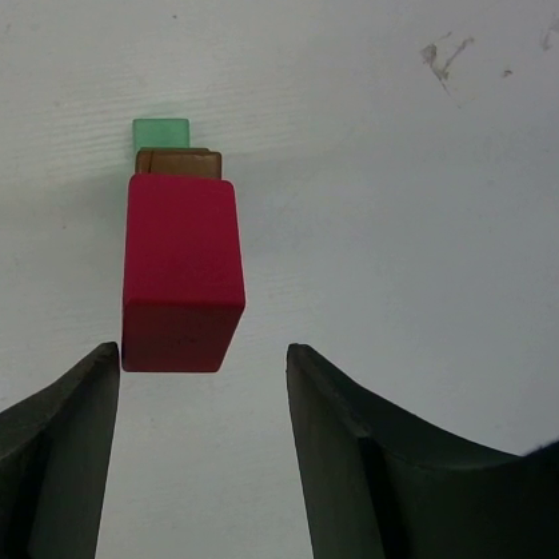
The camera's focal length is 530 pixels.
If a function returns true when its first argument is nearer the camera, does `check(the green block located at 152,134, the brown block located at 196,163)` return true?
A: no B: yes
A
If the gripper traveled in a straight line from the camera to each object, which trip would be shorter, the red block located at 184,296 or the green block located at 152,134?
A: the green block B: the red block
B
